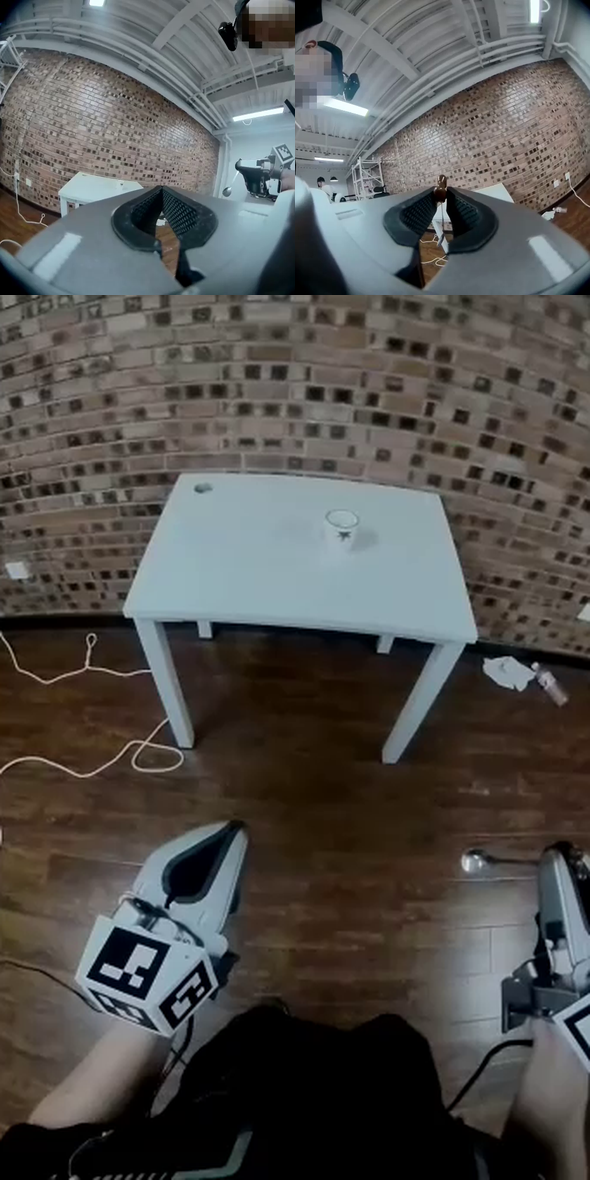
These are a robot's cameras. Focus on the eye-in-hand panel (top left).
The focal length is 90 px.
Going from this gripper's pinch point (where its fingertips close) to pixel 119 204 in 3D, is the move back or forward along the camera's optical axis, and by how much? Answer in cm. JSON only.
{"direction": "back", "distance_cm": 3.7}

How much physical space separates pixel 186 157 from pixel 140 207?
1.906 metres

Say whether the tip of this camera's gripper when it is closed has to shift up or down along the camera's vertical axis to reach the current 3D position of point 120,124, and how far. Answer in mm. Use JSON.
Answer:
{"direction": "up", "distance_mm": 369}

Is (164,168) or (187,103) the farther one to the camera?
(187,103)

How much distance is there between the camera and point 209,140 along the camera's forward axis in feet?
7.715

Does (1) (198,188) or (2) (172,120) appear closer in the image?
(2) (172,120)

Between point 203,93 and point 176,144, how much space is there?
125.1 centimetres

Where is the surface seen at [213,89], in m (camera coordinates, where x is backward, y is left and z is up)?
(-1.185, -1.230, 1.130)

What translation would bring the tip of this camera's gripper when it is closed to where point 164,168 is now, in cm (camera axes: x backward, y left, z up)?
(-140.4, -27.6, -32.9)

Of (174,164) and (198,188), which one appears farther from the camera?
(198,188)

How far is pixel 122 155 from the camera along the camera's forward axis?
3.947ft

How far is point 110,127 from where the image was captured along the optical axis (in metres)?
1.139

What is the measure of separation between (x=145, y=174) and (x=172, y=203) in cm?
132.3

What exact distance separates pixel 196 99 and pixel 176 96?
0.447m

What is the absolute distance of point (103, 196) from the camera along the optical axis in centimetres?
61.9

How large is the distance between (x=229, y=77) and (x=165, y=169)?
2.258 m

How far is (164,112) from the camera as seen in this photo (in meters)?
1.538

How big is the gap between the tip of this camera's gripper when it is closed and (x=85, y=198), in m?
0.697

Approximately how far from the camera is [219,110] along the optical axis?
193.4cm

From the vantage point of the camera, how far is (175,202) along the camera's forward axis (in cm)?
7.7

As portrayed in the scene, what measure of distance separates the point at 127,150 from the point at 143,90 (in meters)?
1.070

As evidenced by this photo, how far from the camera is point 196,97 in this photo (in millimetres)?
1448

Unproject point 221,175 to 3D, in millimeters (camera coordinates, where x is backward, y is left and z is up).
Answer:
(-2226, -2482, -977)

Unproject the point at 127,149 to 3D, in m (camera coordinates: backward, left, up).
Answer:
(-1.238, 0.283, -0.029)

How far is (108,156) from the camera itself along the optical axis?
1.125 m
